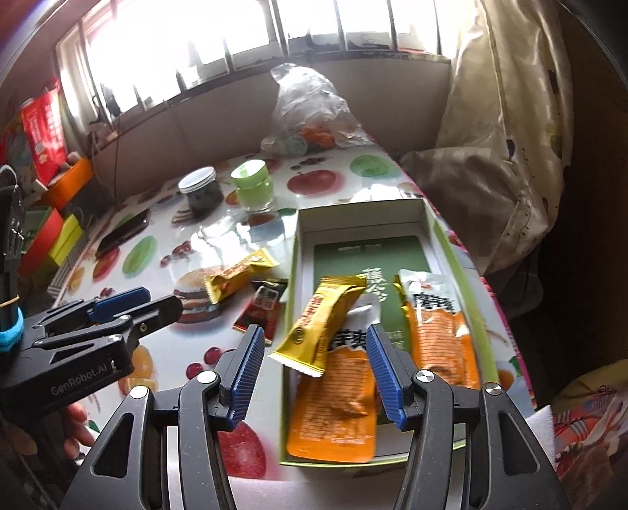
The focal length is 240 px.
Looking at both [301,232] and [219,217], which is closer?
[301,232]

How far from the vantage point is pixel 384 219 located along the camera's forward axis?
0.269 m

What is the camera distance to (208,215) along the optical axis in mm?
371

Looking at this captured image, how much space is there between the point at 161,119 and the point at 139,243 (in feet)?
1.243

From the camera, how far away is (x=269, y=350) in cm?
20.1

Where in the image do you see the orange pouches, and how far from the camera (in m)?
(334, 412), 0.131 m

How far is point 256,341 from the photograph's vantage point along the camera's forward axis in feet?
0.348

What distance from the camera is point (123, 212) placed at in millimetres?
499

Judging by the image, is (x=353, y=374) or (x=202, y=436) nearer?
(x=202, y=436)

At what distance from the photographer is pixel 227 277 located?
24.1cm

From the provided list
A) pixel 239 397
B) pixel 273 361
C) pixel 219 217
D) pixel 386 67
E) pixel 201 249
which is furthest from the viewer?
pixel 386 67

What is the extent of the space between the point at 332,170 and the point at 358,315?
303mm

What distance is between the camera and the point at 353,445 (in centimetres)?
11.5

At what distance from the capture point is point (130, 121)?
448mm

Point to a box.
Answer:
(300,251)

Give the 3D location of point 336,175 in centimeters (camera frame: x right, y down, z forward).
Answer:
(4.0, -15.3, 38.4)

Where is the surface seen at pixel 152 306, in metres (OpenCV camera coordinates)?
(-0.102, 0.025, 0.128)

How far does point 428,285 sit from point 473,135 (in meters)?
0.560

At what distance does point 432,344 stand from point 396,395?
8.8cm
